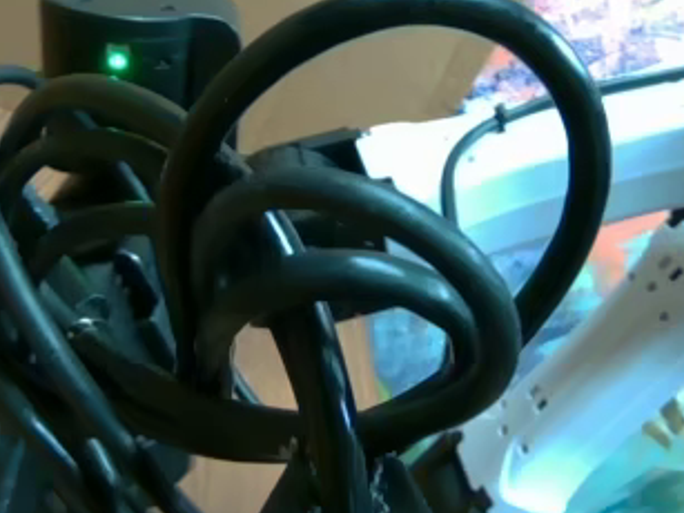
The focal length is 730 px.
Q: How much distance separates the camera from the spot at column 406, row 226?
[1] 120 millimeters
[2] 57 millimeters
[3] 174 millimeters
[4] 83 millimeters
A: 4
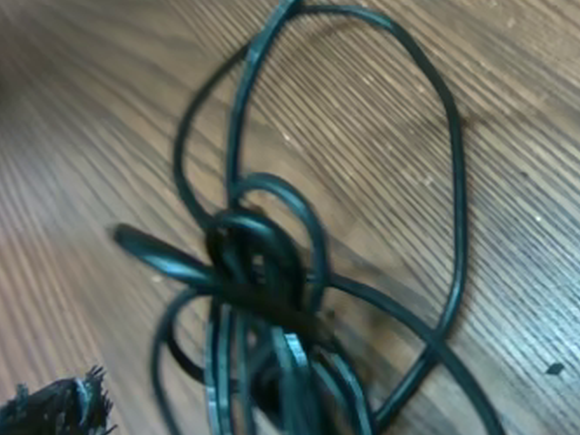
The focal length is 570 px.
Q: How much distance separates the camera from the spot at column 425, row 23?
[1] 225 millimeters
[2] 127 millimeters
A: 1
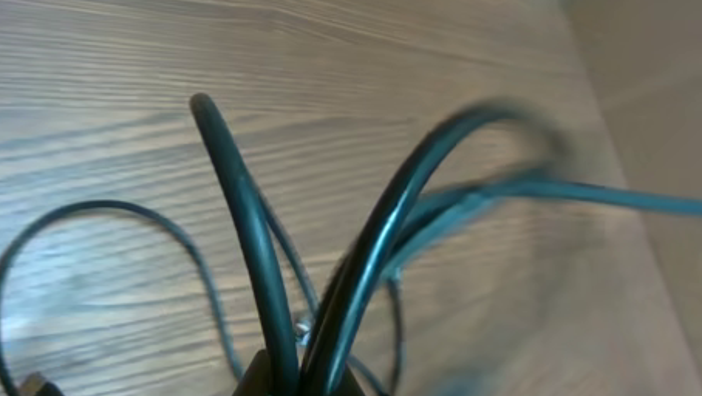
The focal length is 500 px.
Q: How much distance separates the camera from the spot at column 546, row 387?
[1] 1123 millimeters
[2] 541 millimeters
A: 2
